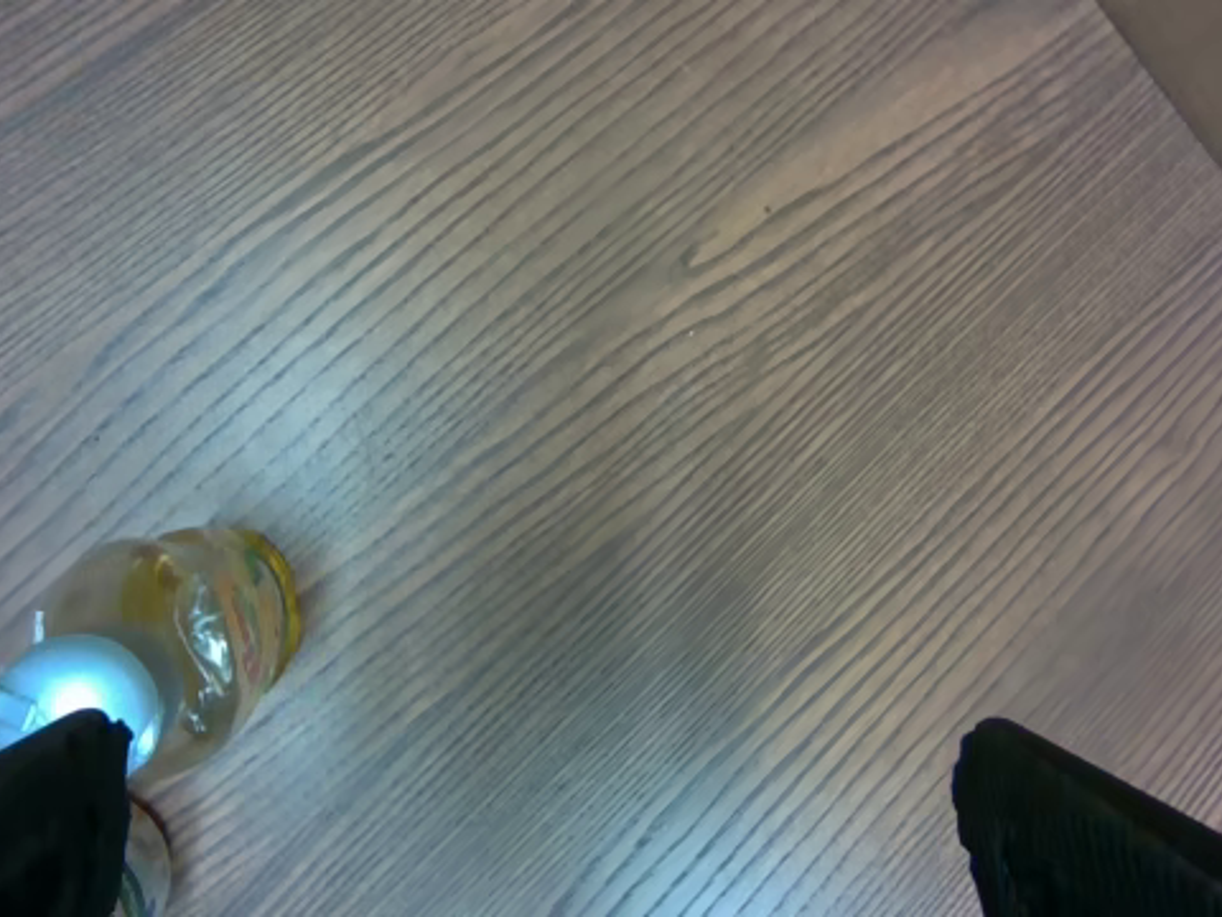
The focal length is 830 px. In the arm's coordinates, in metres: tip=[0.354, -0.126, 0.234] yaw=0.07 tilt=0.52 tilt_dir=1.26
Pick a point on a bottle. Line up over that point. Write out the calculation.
Bottle: at (166, 622)
Going straight down, the gripper lands at: (440, 573)
Gap right in the image ≈ -0.070 m
Gap up in the image ≈ 0.001 m
Image right, in the arm's axes = (cos(yaw), sin(yaw)) = (cos(0.07), sin(0.07)) = (0.998, 0.070)
Image up, in the arm's axes = (-sin(yaw), cos(yaw)) = (-0.070, 0.998)
Move = gap right · image right + gap up · image up = -0.070 · (0.998, 0.070) + 0.001 · (-0.070, 0.998) = (-0.070, -0.004) m
New position = tip + move = (0.354, -0.126) + (-0.070, -0.004) = (0.284, -0.130) m
Distance to move = √((-0.070)² + (-0.004)²) = 0.070 m
Lined up to begin with (within 0.02 m)? 0.070 ≥ 0.02, so no
